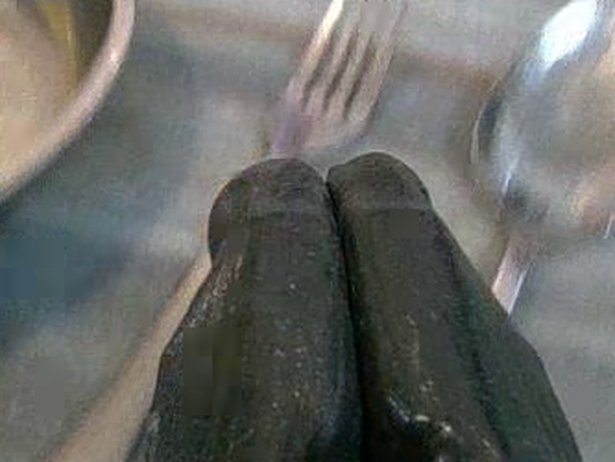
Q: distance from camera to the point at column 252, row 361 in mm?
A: About 62 millimeters.
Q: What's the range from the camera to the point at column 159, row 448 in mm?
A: About 61 millimeters.
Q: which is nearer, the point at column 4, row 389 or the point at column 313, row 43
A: The point at column 4, row 389.
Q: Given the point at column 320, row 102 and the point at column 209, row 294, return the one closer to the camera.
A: The point at column 209, row 294.
